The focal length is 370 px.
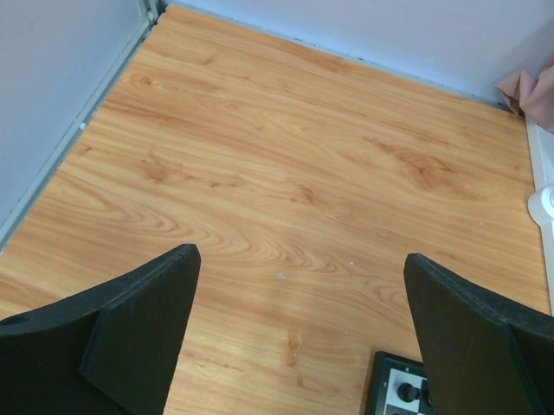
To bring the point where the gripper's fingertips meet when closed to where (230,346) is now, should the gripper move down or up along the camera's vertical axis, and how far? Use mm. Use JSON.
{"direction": "down", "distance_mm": 121}

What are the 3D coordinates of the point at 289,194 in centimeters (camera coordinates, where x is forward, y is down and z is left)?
(45.7, -1.5, -1.6)

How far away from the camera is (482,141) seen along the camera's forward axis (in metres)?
0.514

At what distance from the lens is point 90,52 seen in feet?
1.647

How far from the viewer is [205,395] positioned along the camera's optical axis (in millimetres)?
360

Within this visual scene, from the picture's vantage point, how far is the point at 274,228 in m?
0.437

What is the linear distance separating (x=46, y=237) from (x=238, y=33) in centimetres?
38.0

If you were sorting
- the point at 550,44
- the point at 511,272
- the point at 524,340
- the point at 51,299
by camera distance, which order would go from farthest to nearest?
the point at 550,44 > the point at 511,272 > the point at 51,299 > the point at 524,340

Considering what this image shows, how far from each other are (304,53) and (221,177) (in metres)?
0.243

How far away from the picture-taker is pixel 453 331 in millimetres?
97

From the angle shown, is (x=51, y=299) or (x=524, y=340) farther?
(x=51, y=299)

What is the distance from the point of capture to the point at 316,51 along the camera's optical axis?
1.843 feet

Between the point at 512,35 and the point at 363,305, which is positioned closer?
the point at 363,305

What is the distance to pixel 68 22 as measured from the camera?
0.454 meters

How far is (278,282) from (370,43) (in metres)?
0.380

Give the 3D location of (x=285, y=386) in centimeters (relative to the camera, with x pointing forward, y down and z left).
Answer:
(36.7, 17.7, -0.9)

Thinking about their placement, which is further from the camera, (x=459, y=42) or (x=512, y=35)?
(x=459, y=42)

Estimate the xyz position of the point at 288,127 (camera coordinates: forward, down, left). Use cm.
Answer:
(49.9, -10.6, -1.6)

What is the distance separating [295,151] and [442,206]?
201 mm

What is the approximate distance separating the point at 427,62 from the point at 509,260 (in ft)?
1.008

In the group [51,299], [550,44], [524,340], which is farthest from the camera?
[550,44]

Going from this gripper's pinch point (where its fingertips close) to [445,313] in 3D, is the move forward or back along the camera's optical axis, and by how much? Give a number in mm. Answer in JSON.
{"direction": "back", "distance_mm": 46}

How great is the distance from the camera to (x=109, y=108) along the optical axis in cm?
49.0

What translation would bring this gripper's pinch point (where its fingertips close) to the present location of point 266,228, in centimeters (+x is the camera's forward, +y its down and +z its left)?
(28.8, 0.5, 2.1)

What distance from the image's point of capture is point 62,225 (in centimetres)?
42.2

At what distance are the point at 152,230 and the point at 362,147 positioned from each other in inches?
11.09

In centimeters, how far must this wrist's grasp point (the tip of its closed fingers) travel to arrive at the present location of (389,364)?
27.8
